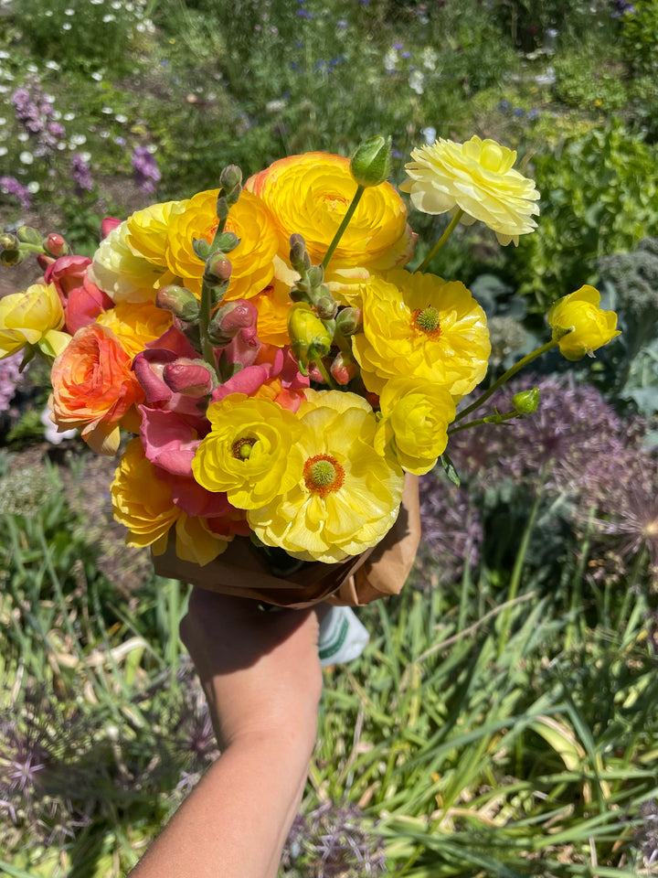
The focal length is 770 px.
hey which is further back, the pale yellow ranunculus flower at (472,186) or the brown kraft paper wrapping
Of the pale yellow ranunculus flower at (472,186) and the brown kraft paper wrapping, the more remote from the camera is the brown kraft paper wrapping.
Along whichever side is longest, how long is the pale yellow ranunculus flower at (472,186)?
Lengthwise, the pale yellow ranunculus flower at (472,186) comes in at around 2.8 in.
Report the longest visible dimension of the orange ranunculus flower at (325,208).
At full length, the orange ranunculus flower at (325,208) measures close to 3.8 in.
Tell me the actual length of the yellow ranunculus flower at (333,484).
A ruler laid along the yellow ranunculus flower at (333,484) would read about 3.4 in.
Measure how far the brown kraft paper wrapping at (312,576) and the pale yellow ranunculus flower at (472,186) are from each other.
The brown kraft paper wrapping at (312,576) and the pale yellow ranunculus flower at (472,186) sit about 9.7 in from each other.
